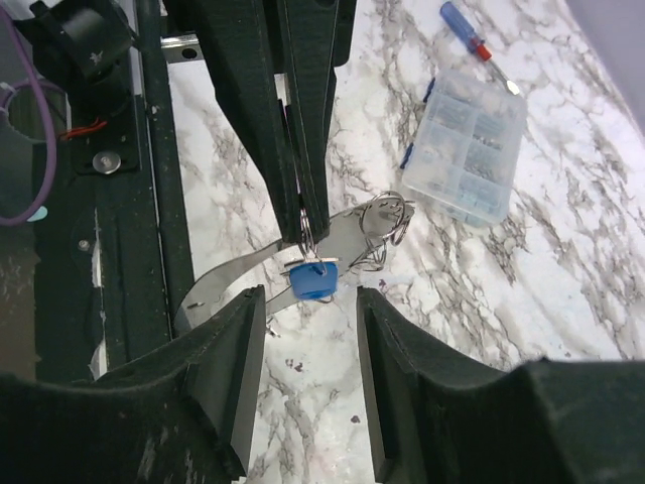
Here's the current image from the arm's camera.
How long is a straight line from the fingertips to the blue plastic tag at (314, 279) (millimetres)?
11 mm

